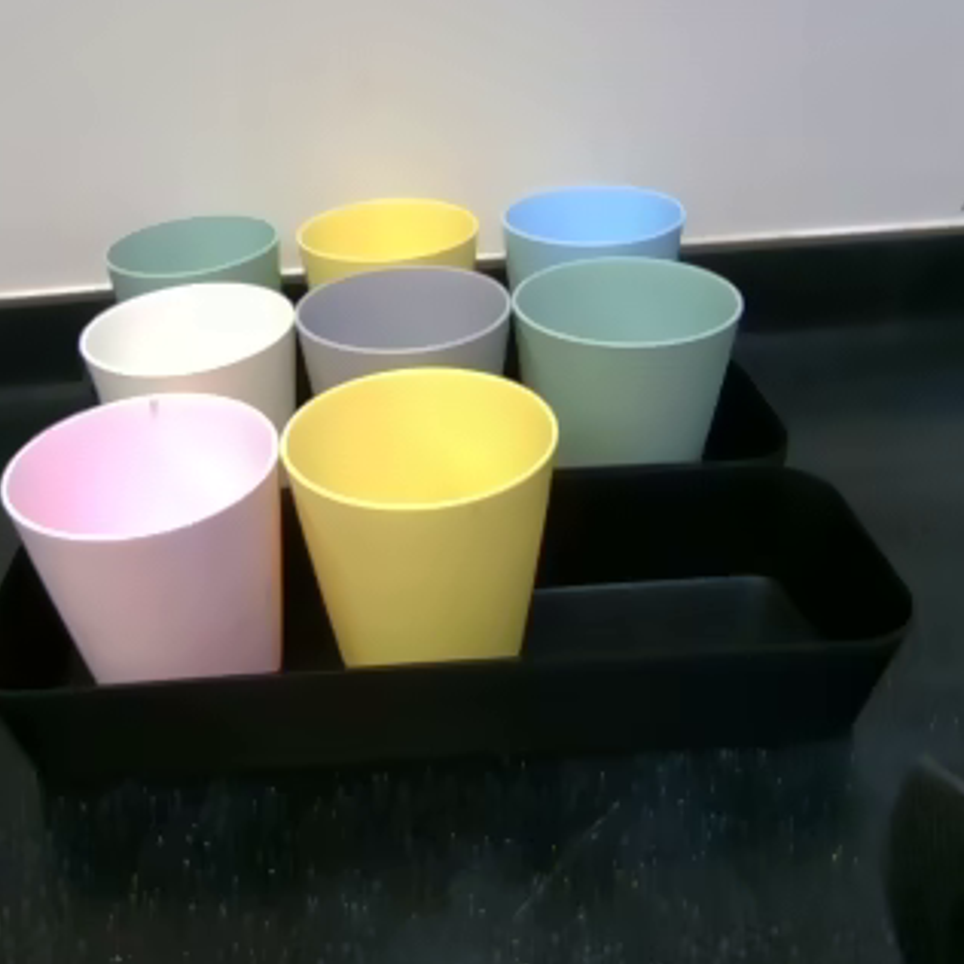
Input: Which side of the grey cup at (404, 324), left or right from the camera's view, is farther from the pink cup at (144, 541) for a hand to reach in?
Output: right
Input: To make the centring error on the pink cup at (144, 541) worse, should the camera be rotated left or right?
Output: right
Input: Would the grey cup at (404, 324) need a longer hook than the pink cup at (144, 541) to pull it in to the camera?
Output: yes
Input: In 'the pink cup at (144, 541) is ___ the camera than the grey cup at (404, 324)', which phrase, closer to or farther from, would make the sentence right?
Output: closer to
